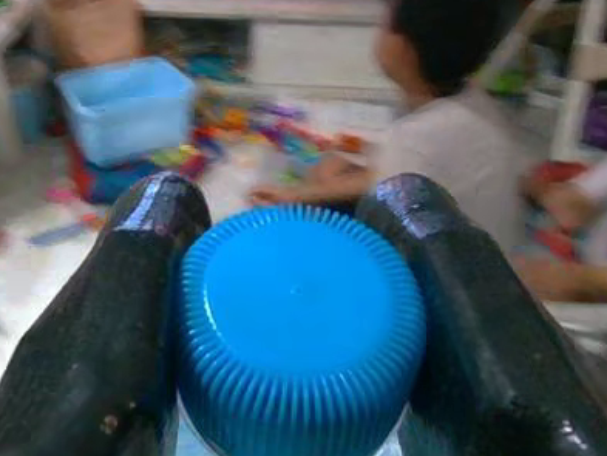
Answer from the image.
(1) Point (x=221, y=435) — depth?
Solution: 70 mm.
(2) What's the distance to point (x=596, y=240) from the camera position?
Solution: 1174 mm.
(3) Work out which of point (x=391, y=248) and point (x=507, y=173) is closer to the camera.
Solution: Point (x=391, y=248).
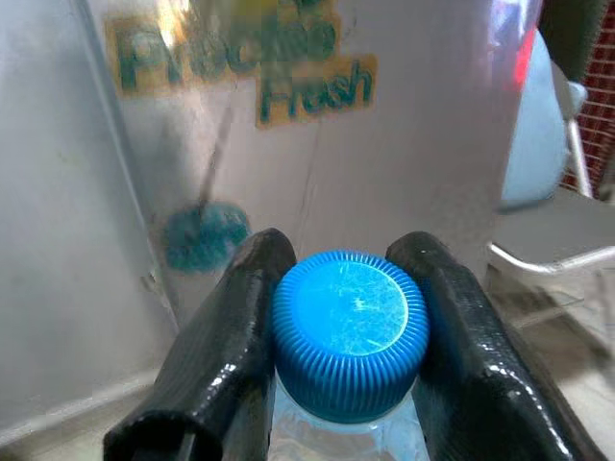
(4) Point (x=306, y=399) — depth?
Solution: 67 mm.
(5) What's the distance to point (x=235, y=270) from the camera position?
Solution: 77 mm.
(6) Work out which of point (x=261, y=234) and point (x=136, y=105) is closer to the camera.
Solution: Point (x=261, y=234).
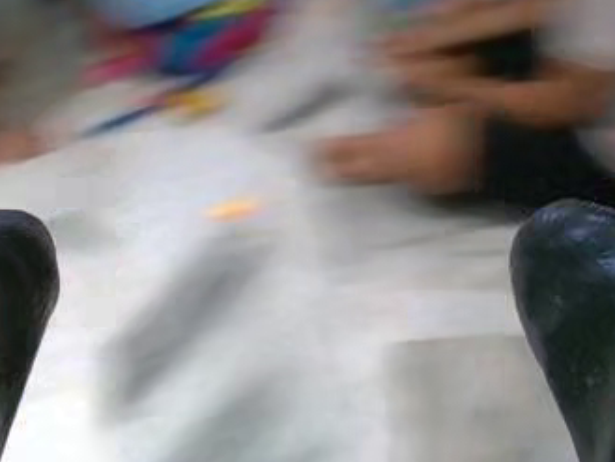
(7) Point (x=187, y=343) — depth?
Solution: 1013 mm.
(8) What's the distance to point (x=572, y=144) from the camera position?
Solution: 1136 mm.
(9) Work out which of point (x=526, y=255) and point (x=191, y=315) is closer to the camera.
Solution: Point (x=526, y=255).
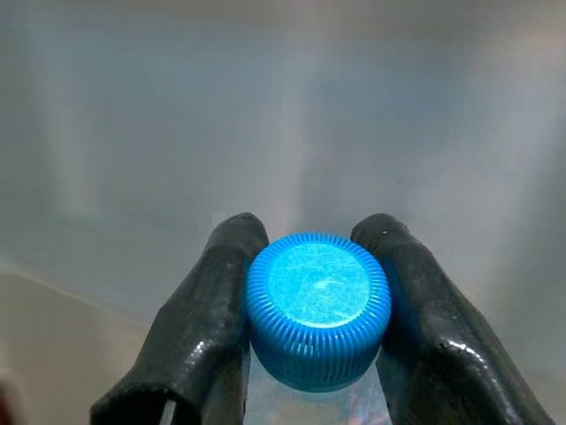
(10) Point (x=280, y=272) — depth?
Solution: 70 mm.
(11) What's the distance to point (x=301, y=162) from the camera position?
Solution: 185 mm.
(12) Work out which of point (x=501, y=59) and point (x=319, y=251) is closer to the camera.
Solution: Point (x=319, y=251).
